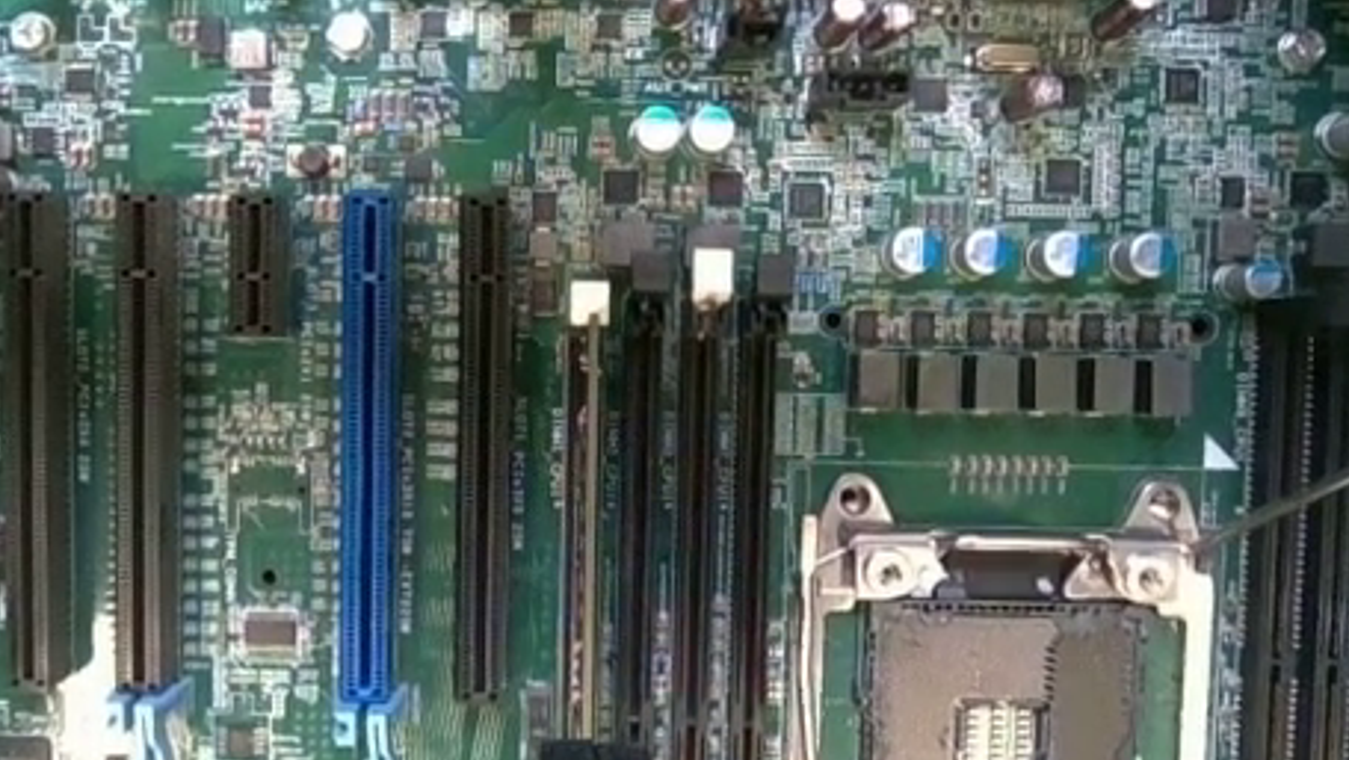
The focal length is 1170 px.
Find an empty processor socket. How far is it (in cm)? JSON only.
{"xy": [1001, 758], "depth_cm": 21.2}
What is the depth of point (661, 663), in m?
0.213
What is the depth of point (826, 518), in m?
0.211
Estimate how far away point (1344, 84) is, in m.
0.206
